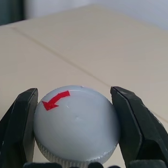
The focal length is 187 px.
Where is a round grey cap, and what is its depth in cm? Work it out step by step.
Location: (74, 128)
Edge pixels: (33, 124), (119, 131)
Size in pixels = √((119 − 33)² + (131 − 124)²) = 86 px
True size ≈ 4.8 cm
Distance = focal length × true size ÷ size in pixels = 187 × 4.8 ÷ 86 = 10.4 cm
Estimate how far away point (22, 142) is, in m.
0.080
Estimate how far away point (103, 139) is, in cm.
9.8
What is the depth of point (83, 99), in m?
0.113
